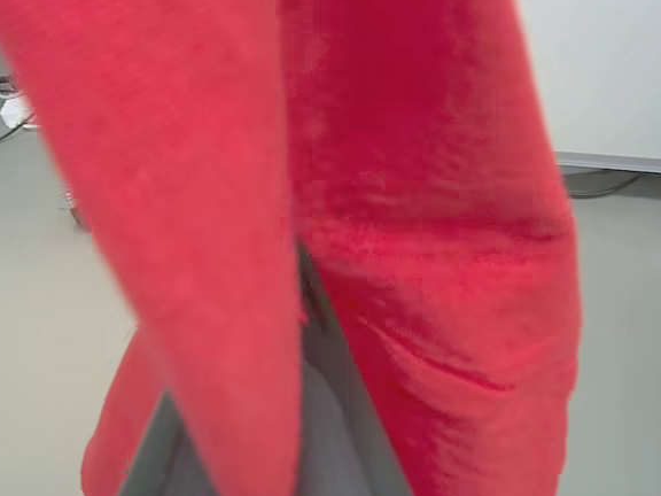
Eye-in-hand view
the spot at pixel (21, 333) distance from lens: 72.8 cm
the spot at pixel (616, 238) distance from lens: 71.1 cm
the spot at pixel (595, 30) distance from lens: 59.2 cm
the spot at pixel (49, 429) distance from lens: 62.5 cm
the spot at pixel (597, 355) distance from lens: 60.7 cm
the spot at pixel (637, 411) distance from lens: 56.2 cm
